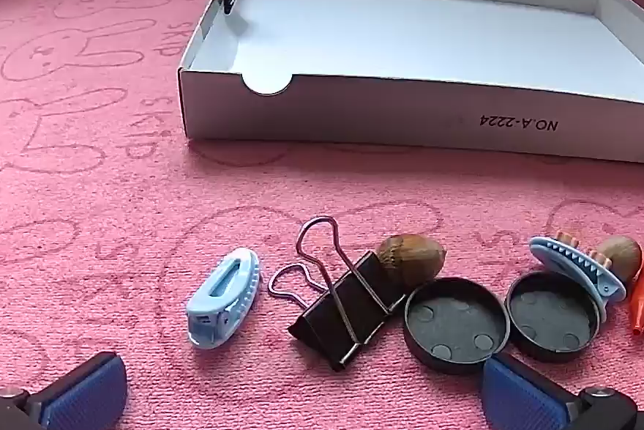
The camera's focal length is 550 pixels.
> If I put my fingers on the right side of the blue hair clip at pixel column 221, row 296, from the camera's view, are they between the blue hair clip at pixel column 221, row 296 and the black cap at pixel column 455, row 324? Format: JSON
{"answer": "yes"}
> If you packed items into a bag while scanning the picture left to right, would the blue hair clip at pixel column 221, row 296 go in after the big black binder clip at pixel column 347, row 305? Format: JSON
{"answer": "no"}
> If the arm picks up the big black binder clip at pixel column 347, row 305 and sets it down on the black cap at pixel column 455, row 324, is its sideways motion in the image rightward? Format: JSON
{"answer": "yes"}
